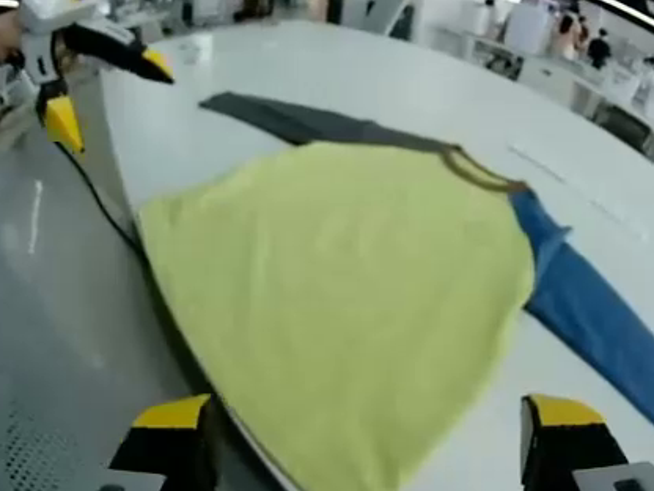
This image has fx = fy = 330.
The photo places the spot at (527, 85) at a depth of 1.899 m.
The depth of the spot at (236, 326) exceeds that of the spot at (338, 409) by 0.046 m.
The estimated depth of the spot at (167, 342) from the camera is 0.242 m.
The 3D distance between the spot at (236, 326) and the spot at (338, 409) comes to 0.101 m.
The distance from the camera to the spot at (302, 369) is 0.225 m.
Relative to the camera, the spot at (241, 43) sits at a depth of 1.091 m.
From where the picture was taken, the spot at (352, 188) is about 0.384 m away.
